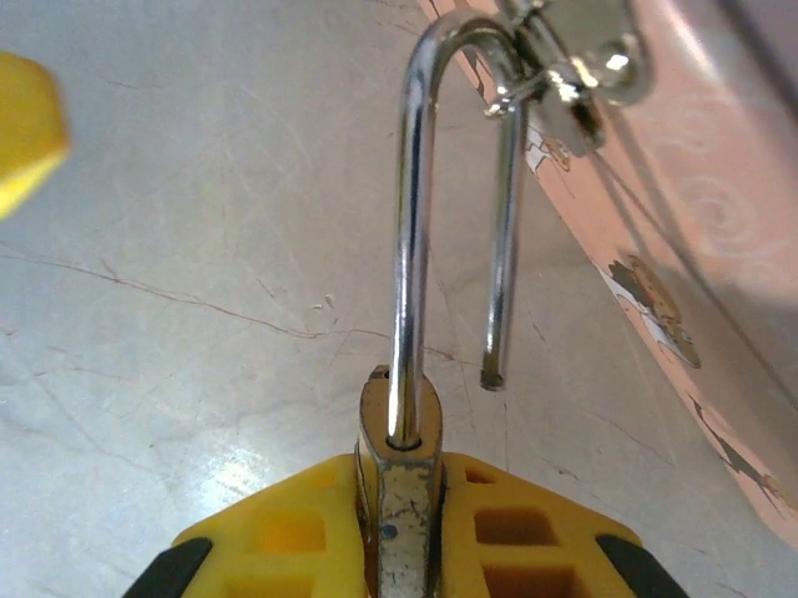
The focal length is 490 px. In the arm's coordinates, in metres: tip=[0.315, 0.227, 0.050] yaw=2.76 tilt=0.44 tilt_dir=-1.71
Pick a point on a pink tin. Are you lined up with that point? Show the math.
Pink tin: pixel (698, 187)
Spot straight below the gripper: (401, 485)
Error right in the image ≈ 0.035 m
Error up in the image ≈ 0.049 m
Image right, in the arm's axes = (cos(yaw), sin(yaw)) = (cos(2.76), sin(2.76)) = (-0.928, 0.372)
Image up, in the arm's axes = (-sin(yaw), cos(yaw)) = (-0.372, -0.928)
Move = error right * image right + error up * image up = 0.035 * (-0.928, 0.372) + 0.049 * (-0.372, -0.928) = (-0.051, -0.032) m
Target = tip + move = (0.315, 0.227) + (-0.051, -0.032) = (0.264, 0.195) m
Distance to move = sqrt((-0.051)^2 + (-0.032)^2) = 0.060 m
Lined up (within 0.02 m)? 0.060 >= 0.02, so no
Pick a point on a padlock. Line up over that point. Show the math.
Padlock: pixel (400, 417)
Spot straight below the gripper: (401, 485)
Error right in the image ≈ 0.004 m
Error up in the image ≈ 0.021 m
Image right, in the arm's axes = (cos(yaw), sin(yaw)) = (cos(2.76), sin(2.76)) = (-0.928, 0.372)
Image up, in the arm's axes = (-sin(yaw), cos(yaw)) = (-0.372, -0.928)
Move = error right * image right + error up * image up = 0.004 * (-0.928, 0.372) + 0.021 * (-0.372, -0.928) = (-0.012, -0.018) m
Target = tip + move = (0.315, 0.227) + (-0.012, -0.018) = (0.303, 0.209) m
Distance to move = sqrt((-0.012)^2 + (-0.018)^2) = 0.022 m
Lined up to begin with (within 0.02 m)? 0.022 >= 0.02, so no
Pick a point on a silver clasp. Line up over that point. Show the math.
Silver clasp: pixel (567, 75)
Spot straight below the gripper: (401, 485)
Error right in the image ≈ 0.024 m
Error up in the image ≈ 0.062 m
Image right, in the arm's axes = (cos(yaw), sin(yaw)) = (cos(2.76), sin(2.76)) = (-0.928, 0.372)
Image up, in the arm's axes = (-sin(yaw), cos(yaw)) = (-0.372, -0.928)
Move = error right * image right + error up * image up = 0.024 * (-0.928, 0.372) + 0.062 * (-0.372, -0.928) = (-0.045, -0.049) m
Target = tip + move = (0.315, 0.227) + (-0.045, -0.049) = (0.270, 0.178) m
Distance to move = sqrt((-0.045)^2 + (-0.049)^2) = 0.067 m
Lined up to begin with (within 0.02 m)? 0.067 >= 0.02, so no
